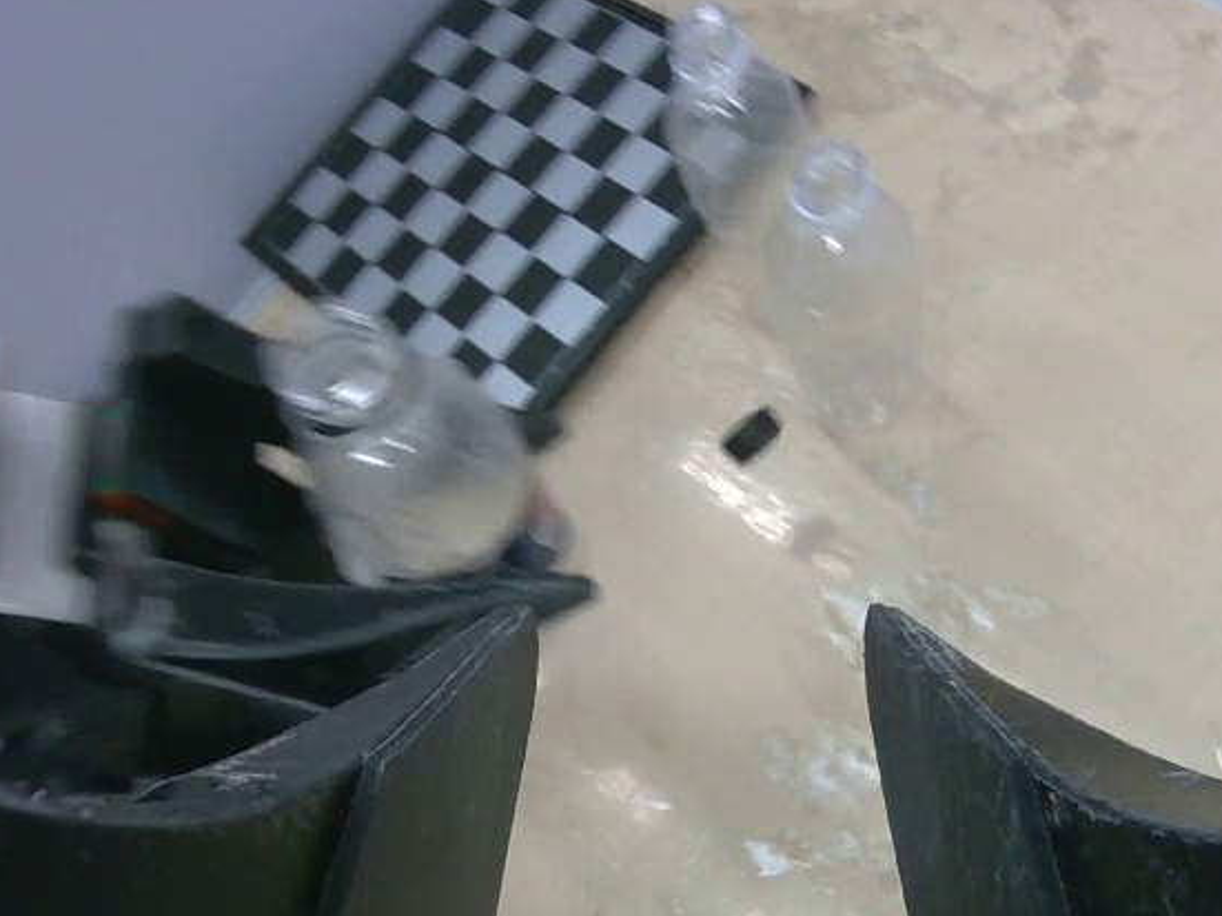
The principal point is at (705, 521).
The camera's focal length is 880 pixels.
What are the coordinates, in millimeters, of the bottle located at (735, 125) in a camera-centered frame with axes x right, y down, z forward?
14, -177, 389

